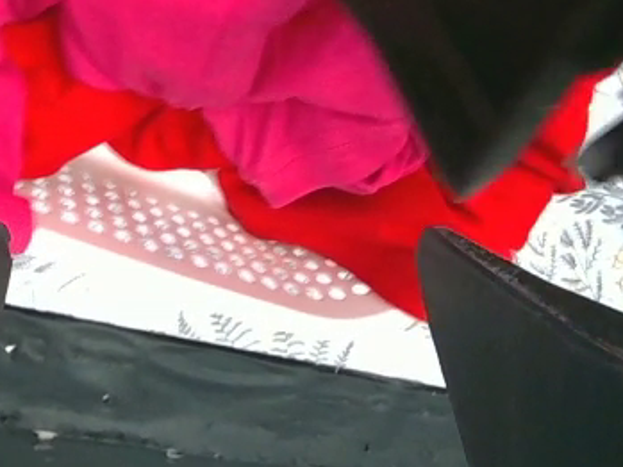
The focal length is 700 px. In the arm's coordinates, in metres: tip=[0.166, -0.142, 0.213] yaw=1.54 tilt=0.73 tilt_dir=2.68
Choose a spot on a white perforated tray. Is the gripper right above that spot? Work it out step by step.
White perforated tray: at (197, 234)
Where the gripper would land: (91, 131)
Gap right in the picture ≈ 0.054 m
Gap up in the picture ≈ -0.057 m
Picture right, in the arm's axes = (cos(yaw), sin(yaw)) = (cos(1.54), sin(1.54)) = (0.031, 1.000)
Picture up, in the arm's axes = (-sin(yaw), cos(yaw)) = (-1.000, 0.031)
Move = gap right * picture right + gap up * picture up = 0.054 * (0.031, 1.000) + (-0.057) * (-1.000, 0.031) = (0.059, 0.052) m
Target = tip + move = (0.166, -0.142) + (0.059, 0.052) = (0.225, -0.090) m
Length of the move = sqrt(0.059^2 + 0.052^2) = 0.079 m
Lined up (within 0.02 m)? 0.079 >= 0.02, so no
